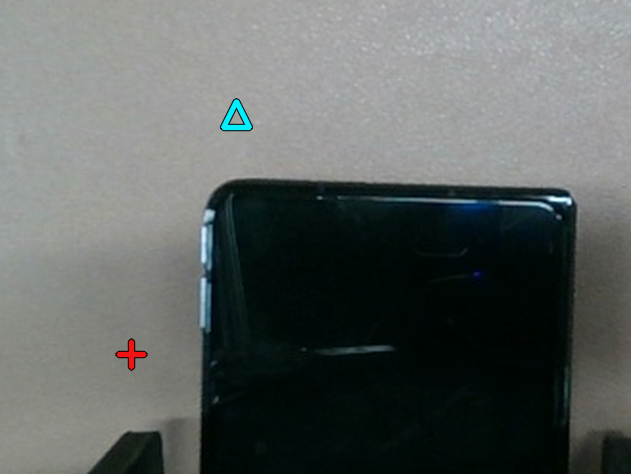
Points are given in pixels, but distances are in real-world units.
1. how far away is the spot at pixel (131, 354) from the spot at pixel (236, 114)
It comes to 5 cm.
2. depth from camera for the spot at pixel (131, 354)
That's 17 cm.
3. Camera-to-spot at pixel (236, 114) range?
That's 15 cm.
